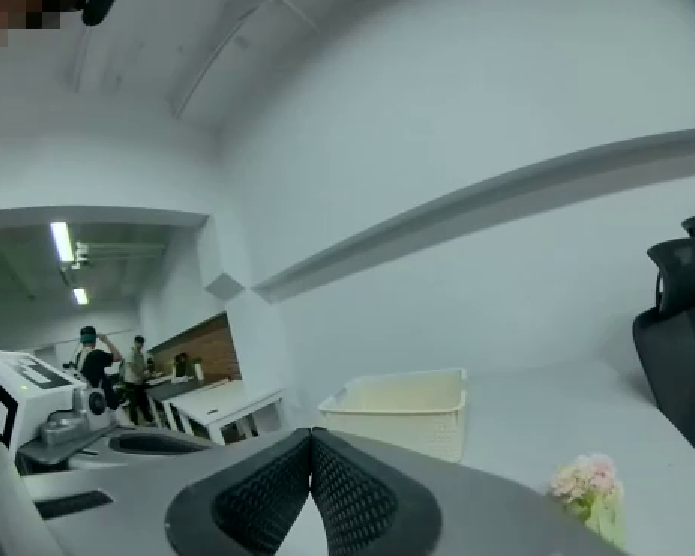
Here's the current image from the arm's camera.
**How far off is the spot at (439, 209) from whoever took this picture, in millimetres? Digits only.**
1053

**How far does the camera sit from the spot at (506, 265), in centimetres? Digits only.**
90.0

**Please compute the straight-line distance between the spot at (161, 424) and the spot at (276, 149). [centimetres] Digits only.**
337.2

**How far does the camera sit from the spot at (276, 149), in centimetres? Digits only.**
140.7

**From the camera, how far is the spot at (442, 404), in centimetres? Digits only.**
60.4

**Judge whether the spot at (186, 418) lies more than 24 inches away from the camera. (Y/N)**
Y

